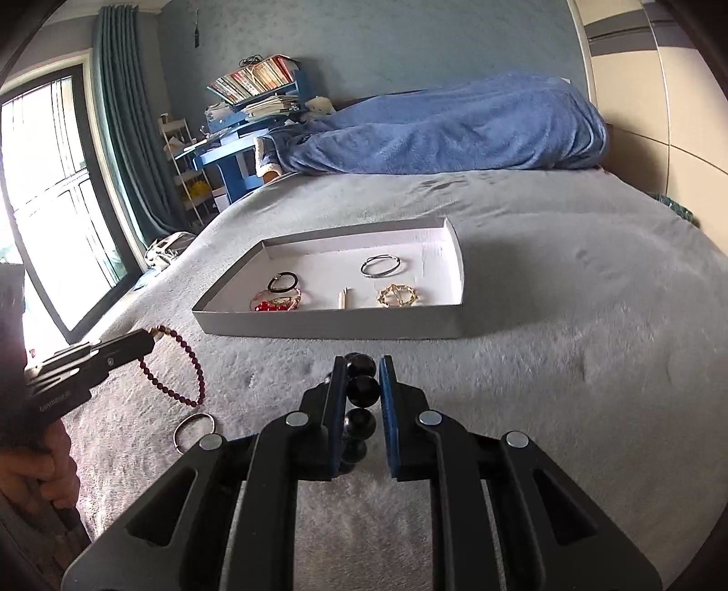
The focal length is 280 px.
Q: which of the spot at 541,286 and the spot at 289,483 does the camera see from farther away
A: The spot at 541,286.
Q: The spot at 193,217 vs the spot at 462,87: is the first one nearer the camera?
A: No.
Q: Report the point-to-point distance between the spot at 478,281 and the spot at 462,87.
A: 1171 mm.
Q: If you measured straight from the spot at 539,146 to the spot at 289,483 with a ruler, what would you get?
A: 1011 mm.
